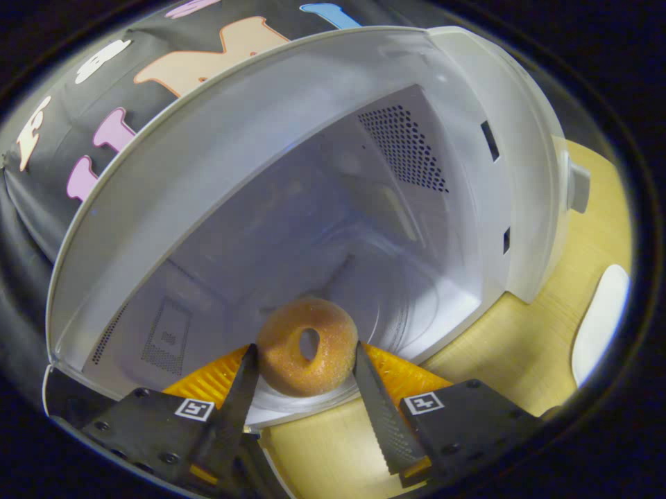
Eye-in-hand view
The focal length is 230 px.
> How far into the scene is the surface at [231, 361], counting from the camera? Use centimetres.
9.8 cm from the camera.
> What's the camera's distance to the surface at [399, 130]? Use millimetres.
100 mm, roughly.
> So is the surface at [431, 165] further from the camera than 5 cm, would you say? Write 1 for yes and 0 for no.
1
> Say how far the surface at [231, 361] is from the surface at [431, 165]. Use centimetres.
My estimate is 16.2 cm.
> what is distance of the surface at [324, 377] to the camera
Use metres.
The camera is 0.110 m from the surface at [324, 377].
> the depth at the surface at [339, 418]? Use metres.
Its depth is about 0.162 m.
